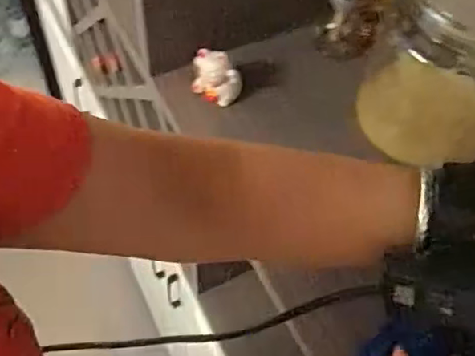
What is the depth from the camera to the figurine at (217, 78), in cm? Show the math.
Edge pixels: (218, 50), (218, 107)
True size parallel to the image plane ≈ 6.1 cm
Apparent size = 107 - 50 = 57 px
Focal length ≈ 600 px
Depth = focal length · true size / apparent size = 600 · 6.1 / 57 = 64.2 cm
